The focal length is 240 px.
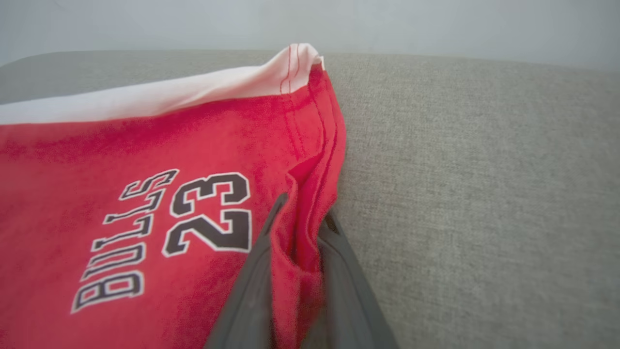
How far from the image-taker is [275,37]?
343 millimetres

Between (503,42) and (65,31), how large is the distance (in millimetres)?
764

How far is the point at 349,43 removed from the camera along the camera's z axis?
1.050ft

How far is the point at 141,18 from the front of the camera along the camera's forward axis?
0.38m

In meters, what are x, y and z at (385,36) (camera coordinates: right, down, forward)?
(0.093, -0.202, 0.300)

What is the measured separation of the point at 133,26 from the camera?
398mm

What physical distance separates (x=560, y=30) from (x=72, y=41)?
0.82 meters

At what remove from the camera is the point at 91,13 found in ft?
1.30

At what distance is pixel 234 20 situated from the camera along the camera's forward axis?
342mm

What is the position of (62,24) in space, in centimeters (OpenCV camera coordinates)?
(-49.9, -33.9, 43.4)

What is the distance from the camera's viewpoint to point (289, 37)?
33.8cm

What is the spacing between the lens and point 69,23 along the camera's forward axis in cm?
42.6

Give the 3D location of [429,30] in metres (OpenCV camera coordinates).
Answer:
(0.141, -0.197, 0.281)

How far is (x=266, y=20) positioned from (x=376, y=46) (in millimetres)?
158

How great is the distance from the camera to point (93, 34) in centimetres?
43.7
